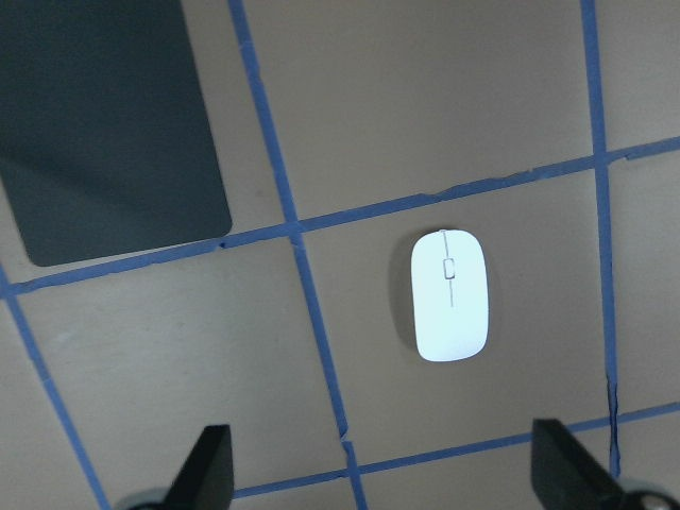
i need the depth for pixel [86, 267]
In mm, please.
approximately 391 millimetres
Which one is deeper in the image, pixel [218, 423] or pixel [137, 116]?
pixel [218, 423]
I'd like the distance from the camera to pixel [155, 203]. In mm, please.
approximately 376 millimetres
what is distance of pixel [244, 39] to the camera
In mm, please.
approximately 343 millimetres
